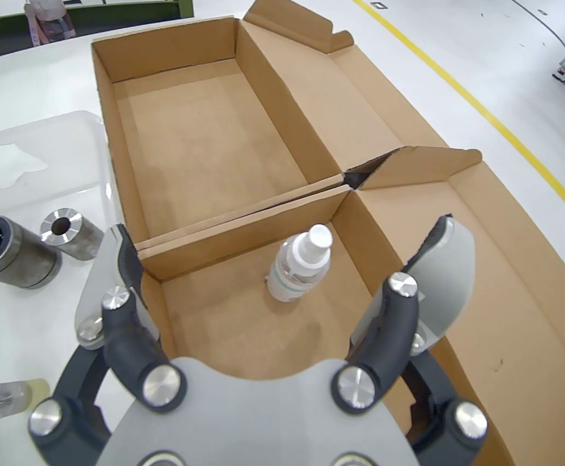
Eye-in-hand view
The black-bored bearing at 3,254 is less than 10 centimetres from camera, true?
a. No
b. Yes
a
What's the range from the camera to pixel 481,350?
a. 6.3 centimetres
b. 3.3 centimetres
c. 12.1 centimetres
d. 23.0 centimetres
d
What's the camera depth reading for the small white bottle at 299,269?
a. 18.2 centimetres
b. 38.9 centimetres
a
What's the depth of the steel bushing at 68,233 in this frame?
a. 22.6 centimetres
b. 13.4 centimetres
a
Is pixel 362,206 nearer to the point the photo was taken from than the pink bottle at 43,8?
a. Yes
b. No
a
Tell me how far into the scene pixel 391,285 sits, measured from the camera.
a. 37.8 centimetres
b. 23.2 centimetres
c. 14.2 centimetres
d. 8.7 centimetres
d
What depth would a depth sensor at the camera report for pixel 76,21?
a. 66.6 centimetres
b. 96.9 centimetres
a
